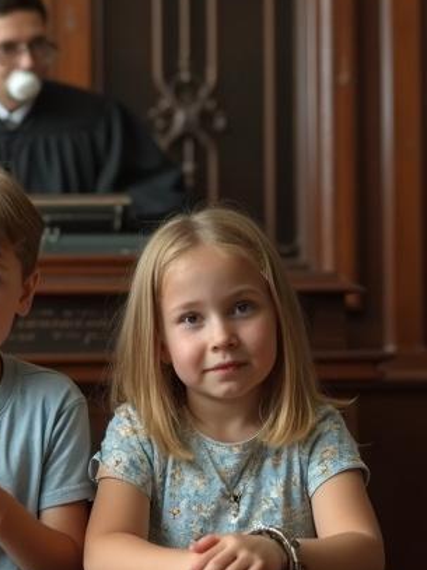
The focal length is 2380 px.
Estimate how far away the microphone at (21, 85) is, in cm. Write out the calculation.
Opposite edges: (5, 85), (41, 85)
Physical size across the view ≈ 5.5 cm
Size in the image = 41 − 5 = 36 px
Depth = focal length × physical size / size in the image = 2380 × 5.5 / 36 = 363.6 cm
